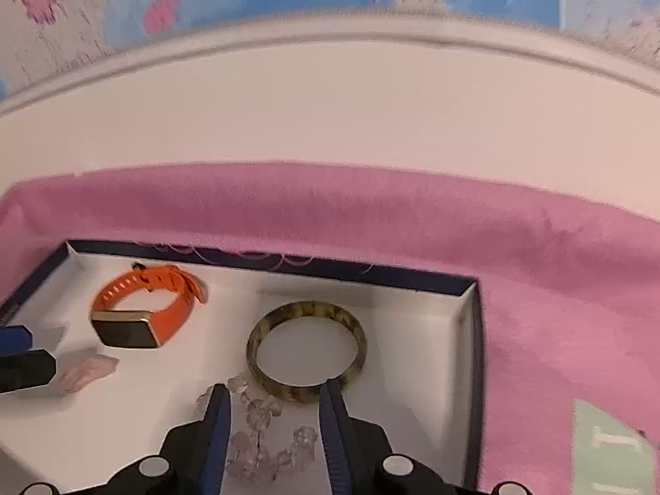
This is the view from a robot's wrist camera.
gripper opening for the orange watch at 118,329: 6.7 cm
the orange watch at 118,329 observed depth: 21.2 cm
the pink cloth at 579,346 depth: 16.0 cm
